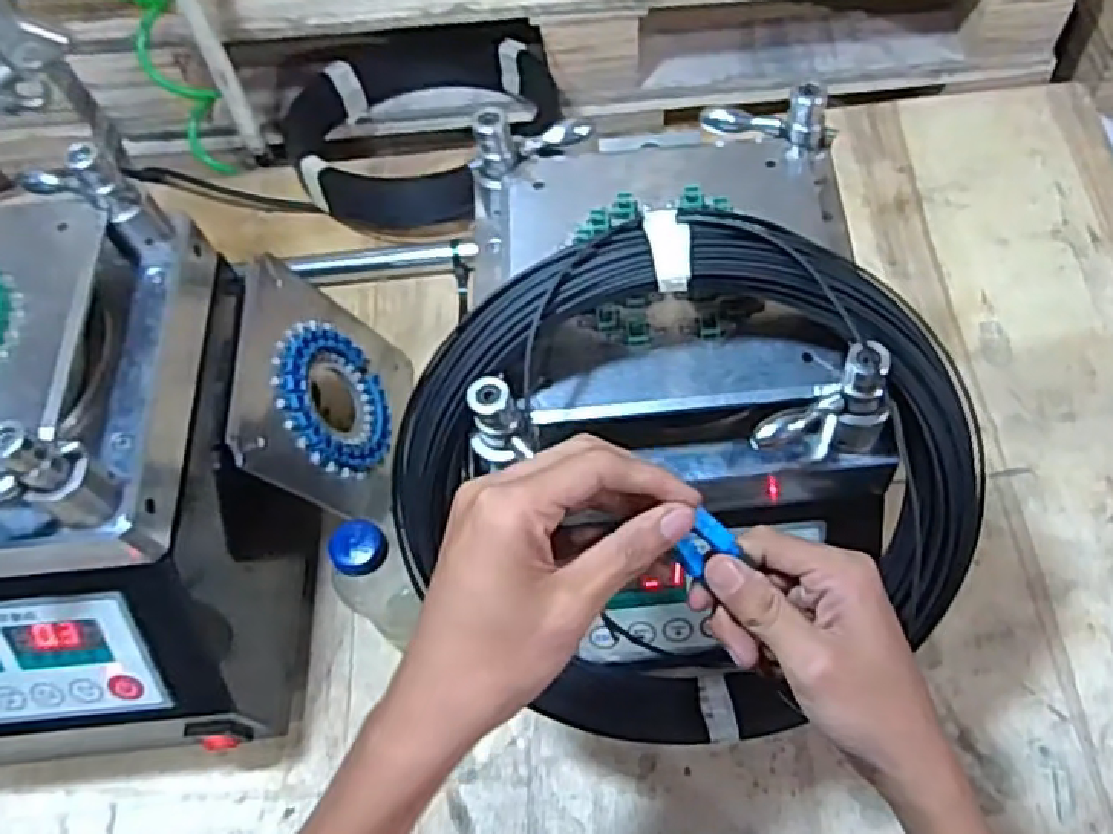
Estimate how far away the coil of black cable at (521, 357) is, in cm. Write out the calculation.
Endpoints: (390, 478), (985, 478)
Physical size: about 30.4 cm
Size in pixels = 985 - 390 = 595 px
Focal length: about 890 px
Distance from the camera = focal length * physical size / size in pixels = 890 * 30.4 / 595 = 45.5 cm
